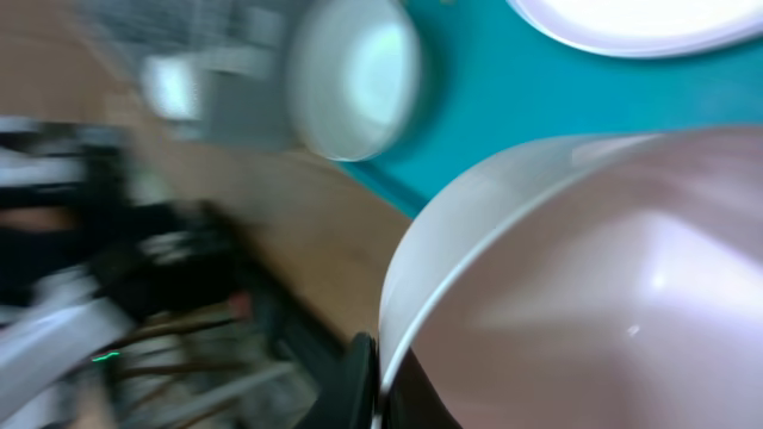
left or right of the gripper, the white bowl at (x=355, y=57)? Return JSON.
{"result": "left"}

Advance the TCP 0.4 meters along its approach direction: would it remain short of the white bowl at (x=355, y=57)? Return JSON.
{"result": false}

